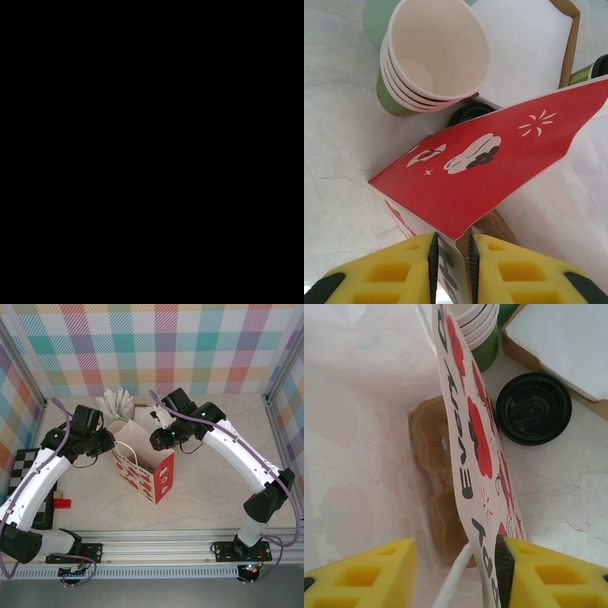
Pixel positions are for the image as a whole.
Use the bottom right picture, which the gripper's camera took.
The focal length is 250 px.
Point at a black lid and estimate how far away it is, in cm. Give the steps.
Location: (533, 408)
Opposite edges: (496, 409), (571, 409)
Apparent size = 571 - 496 = 75 px
Real size ≈ 9.2 cm
Distance from the camera = focal length × real size / apparent size = 250 × 9.2 / 75 = 30.7 cm
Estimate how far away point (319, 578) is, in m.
0.062
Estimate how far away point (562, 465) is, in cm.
32.3
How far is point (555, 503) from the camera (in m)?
0.322
